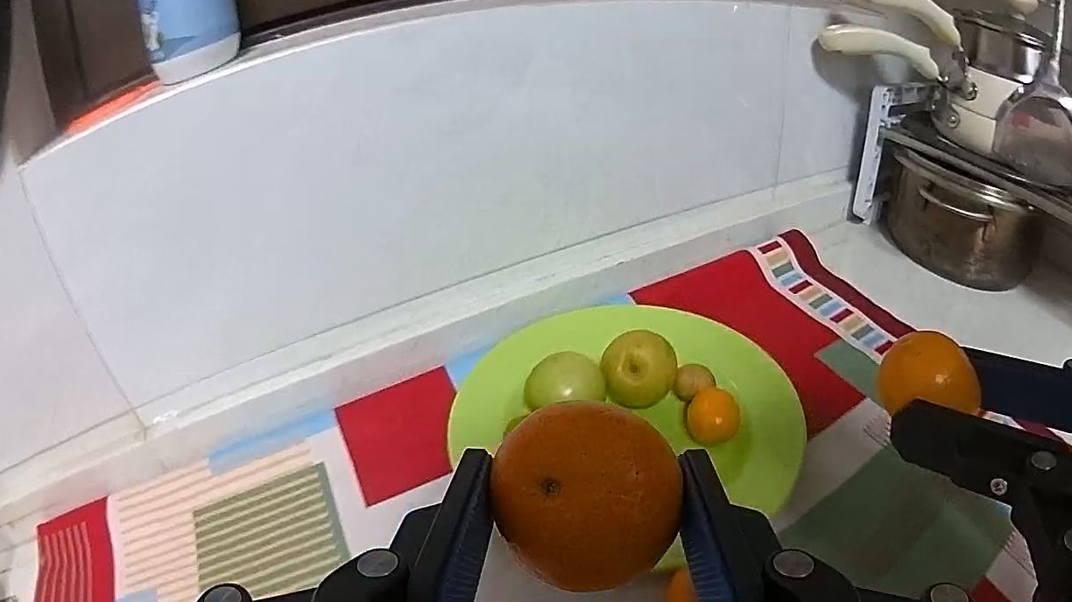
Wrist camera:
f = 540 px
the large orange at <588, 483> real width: 3.8 cm
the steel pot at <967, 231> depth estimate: 42.4 cm
